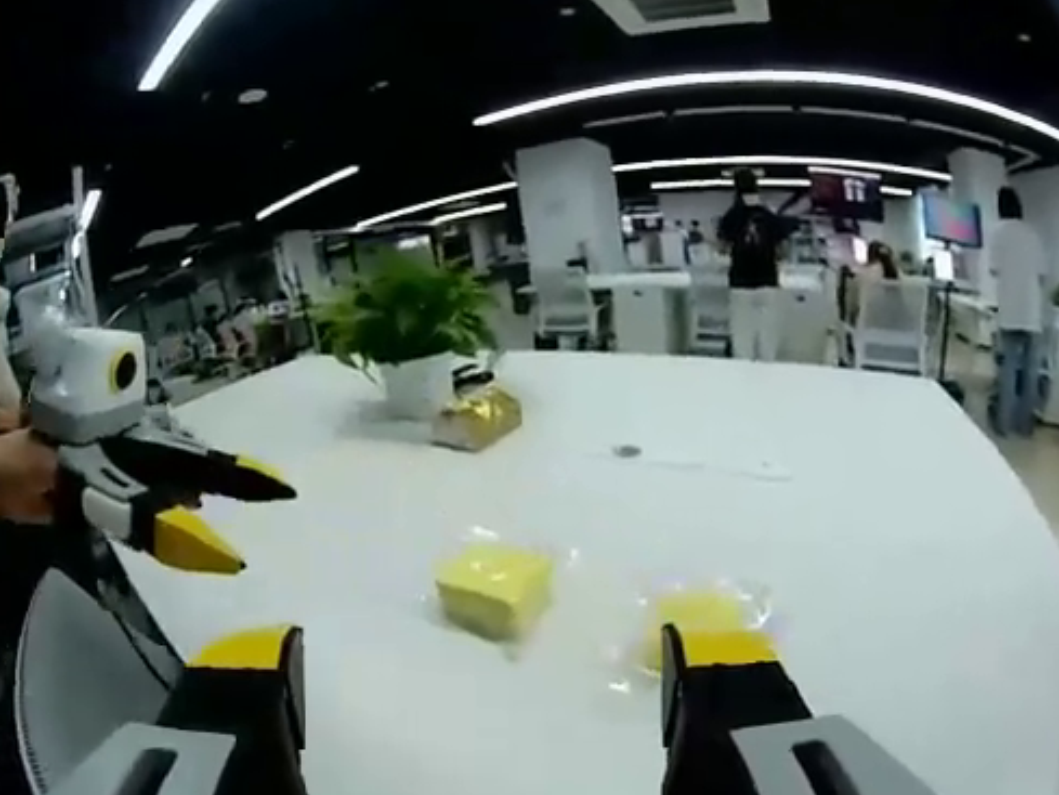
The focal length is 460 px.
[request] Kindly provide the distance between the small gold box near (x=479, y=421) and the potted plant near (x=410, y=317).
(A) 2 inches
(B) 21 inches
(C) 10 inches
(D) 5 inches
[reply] (C) 10 inches
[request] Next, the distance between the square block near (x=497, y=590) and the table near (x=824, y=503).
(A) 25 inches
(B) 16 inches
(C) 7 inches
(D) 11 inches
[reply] (B) 16 inches
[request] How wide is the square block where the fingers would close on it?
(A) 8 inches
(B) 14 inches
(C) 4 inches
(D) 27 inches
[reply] (C) 4 inches
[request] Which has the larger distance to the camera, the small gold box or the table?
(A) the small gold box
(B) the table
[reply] (A) the small gold box
